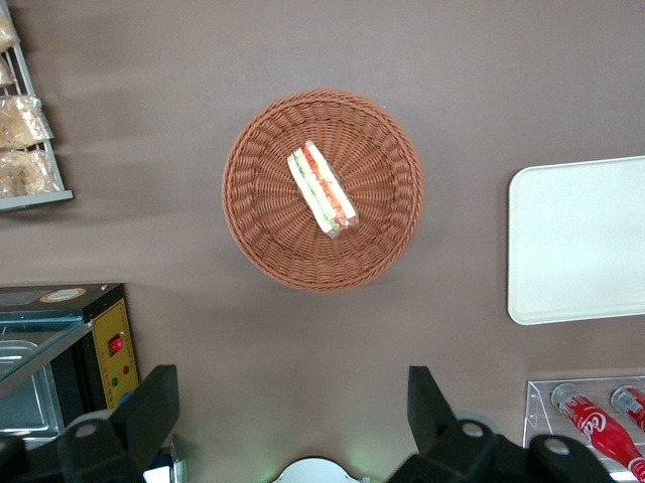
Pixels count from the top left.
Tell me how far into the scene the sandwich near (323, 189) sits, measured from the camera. Approximately 51.8 centimeters.
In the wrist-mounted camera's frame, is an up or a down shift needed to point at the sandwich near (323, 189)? Shift up, then it points at the sandwich near (323, 189).
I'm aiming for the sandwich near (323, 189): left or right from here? Right, that's it.
